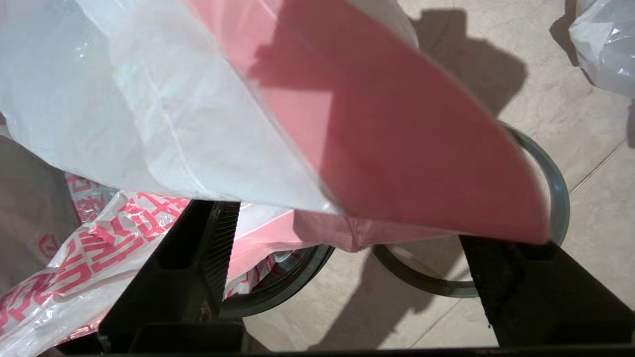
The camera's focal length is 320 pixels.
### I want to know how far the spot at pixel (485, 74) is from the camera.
about 0.378 m

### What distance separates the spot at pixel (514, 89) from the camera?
about 0.374 m

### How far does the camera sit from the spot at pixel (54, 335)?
about 0.173 m

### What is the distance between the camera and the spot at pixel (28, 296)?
about 0.172 m

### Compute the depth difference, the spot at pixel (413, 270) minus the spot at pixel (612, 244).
about 0.105 m

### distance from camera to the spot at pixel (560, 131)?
about 0.374 m

